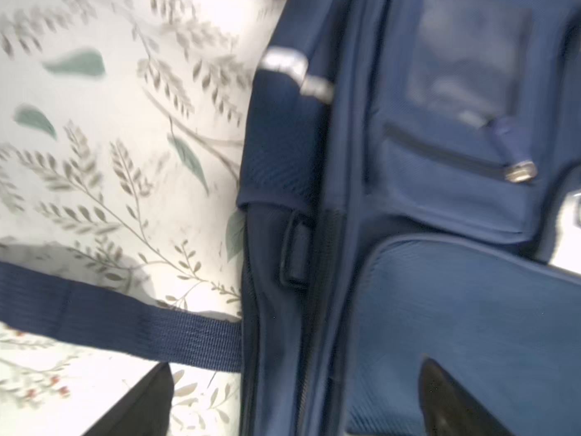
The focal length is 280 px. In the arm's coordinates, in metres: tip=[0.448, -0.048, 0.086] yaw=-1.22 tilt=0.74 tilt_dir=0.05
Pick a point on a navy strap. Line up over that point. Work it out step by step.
Navy strap: pixel (60, 309)
Spot straight below the gripper: (276, 353)
Offset right in the image ≈ -0.097 m
Offset up in the image ≈ 0.017 m
Image right, in the arm's axes = (cos(yaw), sin(yaw)) = (cos(-1.22), sin(-1.22)) = (0.344, -0.939)
Image up, in the arm's axes = (-sin(yaw), cos(yaw)) = (0.939, 0.344)
Move = offset right × image right + offset up × image up = -0.097 × (0.344, -0.939) + 0.017 × (0.939, 0.344) = (-0.017, 0.097) m
Goal = tip + move = (0.448, -0.048) + (-0.017, 0.097) = (0.431, 0.049) m
Length of the move = √((-0.017)² + 0.097²) = 0.098 m
Lined up already (within 0.02 m)? 0.098 ≥ 0.02, so no
